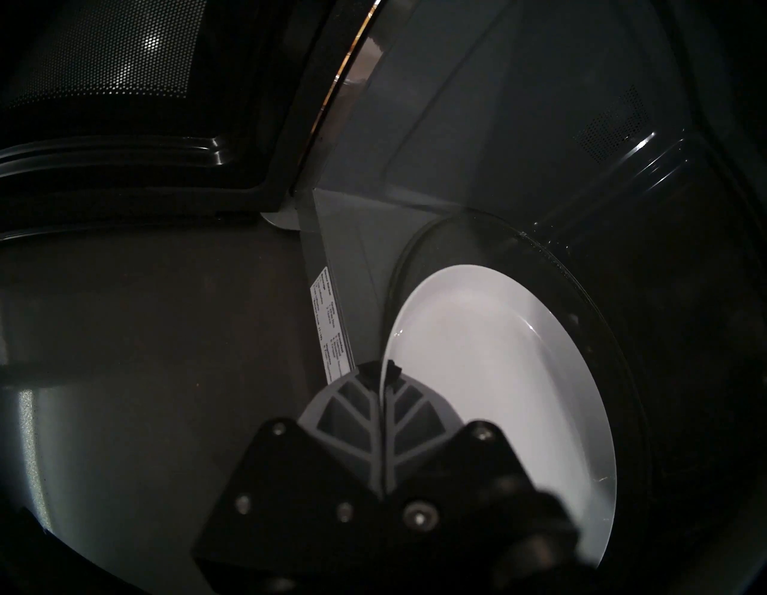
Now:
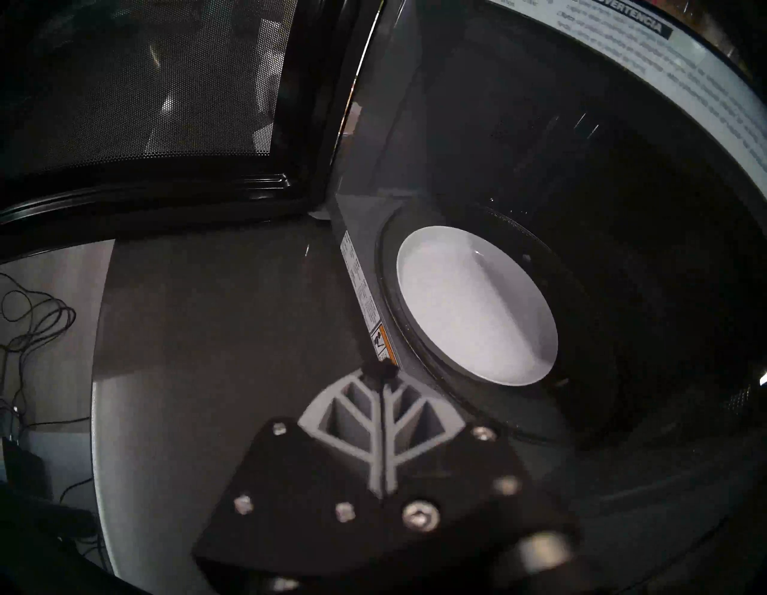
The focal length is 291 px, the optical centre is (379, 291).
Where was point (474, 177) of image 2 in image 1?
[528, 193]
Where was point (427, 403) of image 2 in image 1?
on the gripper
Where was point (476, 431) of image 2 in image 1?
on the gripper
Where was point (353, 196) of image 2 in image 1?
[346, 196]
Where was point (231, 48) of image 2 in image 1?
out of view
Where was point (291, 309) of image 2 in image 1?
[199, 425]
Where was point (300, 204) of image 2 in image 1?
[245, 199]
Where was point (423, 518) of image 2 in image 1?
on the gripper
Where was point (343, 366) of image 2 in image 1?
hidden
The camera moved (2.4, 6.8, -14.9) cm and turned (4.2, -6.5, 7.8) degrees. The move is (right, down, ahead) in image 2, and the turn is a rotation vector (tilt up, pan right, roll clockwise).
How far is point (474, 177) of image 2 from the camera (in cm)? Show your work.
Same point in image 1: (528, 193)
Lens distortion: small
Without the rotation = (528, 193) rotated by (-4.2, 6.5, -7.8) degrees = (554, 189)
Disparity in x = 554 - 474 = 80 px
Pixels from centre = 554 - 379 = 175 px
Depth = (focal length · move right - pixels from centre · move ahead) / disparity = (291 · 2.4 - 175 · (-14.9)) / 80 = (698.4 - (-2607.5)) / 80 = 3305.9 / 80 = 41.3 cm
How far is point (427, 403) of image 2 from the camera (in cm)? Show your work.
Same point in image 1: it moves with the camera, so can't triangulate
Depth ≈ 9.1 cm
